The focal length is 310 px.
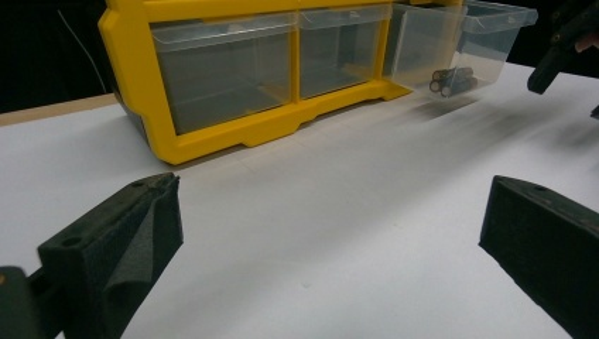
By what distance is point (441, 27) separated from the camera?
0.29 meters

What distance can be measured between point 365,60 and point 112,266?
1.051 feet

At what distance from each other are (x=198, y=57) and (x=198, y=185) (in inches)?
3.66

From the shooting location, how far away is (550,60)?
0.28 meters

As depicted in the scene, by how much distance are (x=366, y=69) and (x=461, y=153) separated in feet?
0.45

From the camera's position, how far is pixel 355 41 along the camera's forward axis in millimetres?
308

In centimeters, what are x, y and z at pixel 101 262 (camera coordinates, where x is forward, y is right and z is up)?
(5.9, -3.9, -1.8)

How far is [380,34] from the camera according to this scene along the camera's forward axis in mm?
324

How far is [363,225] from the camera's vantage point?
198mm

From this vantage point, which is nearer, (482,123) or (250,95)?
(250,95)

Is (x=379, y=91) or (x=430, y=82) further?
(x=379, y=91)

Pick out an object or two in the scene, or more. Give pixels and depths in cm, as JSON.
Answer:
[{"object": "organizer", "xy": [214, 85], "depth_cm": 23.4}]

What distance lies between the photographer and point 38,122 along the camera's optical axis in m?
0.31

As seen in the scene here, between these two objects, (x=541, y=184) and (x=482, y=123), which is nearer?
(x=541, y=184)

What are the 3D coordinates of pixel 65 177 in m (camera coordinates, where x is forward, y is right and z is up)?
(0.238, -0.183, -0.006)

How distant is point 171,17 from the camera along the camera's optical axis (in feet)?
0.61

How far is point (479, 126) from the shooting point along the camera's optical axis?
32.5cm

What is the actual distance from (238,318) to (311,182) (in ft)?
0.38
